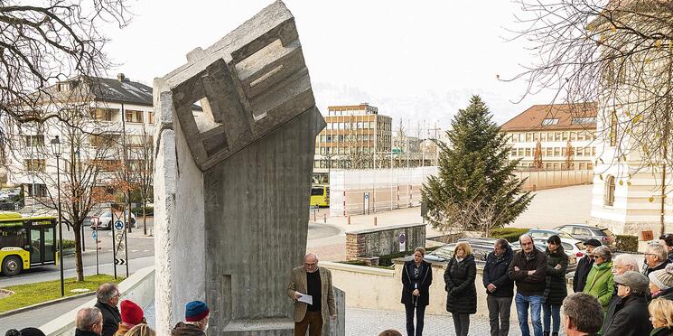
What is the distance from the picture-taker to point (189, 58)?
780 centimetres

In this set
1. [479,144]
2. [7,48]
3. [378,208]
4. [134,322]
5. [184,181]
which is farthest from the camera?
[378,208]

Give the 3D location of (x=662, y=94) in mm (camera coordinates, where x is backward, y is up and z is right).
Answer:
(-9153, 1129, 4955)

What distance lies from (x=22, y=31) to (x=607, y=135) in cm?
1229

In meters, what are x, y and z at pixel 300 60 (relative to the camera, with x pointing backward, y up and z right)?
(-8.12, 1.50, -0.51)

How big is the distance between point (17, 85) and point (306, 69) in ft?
27.6

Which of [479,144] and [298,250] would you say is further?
[479,144]

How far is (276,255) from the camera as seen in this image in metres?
8.74

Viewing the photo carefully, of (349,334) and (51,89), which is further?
(51,89)

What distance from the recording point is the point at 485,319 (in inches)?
474

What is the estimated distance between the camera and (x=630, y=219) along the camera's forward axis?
33049 millimetres

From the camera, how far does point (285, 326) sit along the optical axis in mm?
8675

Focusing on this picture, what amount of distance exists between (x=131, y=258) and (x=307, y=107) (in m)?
24.7

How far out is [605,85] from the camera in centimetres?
882

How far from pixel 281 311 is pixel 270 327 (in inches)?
12.6

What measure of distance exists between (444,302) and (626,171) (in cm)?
2240

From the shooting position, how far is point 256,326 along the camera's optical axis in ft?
28.4

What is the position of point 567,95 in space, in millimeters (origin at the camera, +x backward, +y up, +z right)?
(-8644, 1061, 3345)

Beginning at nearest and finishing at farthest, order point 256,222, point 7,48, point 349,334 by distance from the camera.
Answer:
point 256,222 → point 349,334 → point 7,48

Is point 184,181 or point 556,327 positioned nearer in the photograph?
point 184,181

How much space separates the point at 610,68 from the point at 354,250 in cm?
1495

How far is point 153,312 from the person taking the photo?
11.0m

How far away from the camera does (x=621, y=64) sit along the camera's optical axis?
8.29 metres
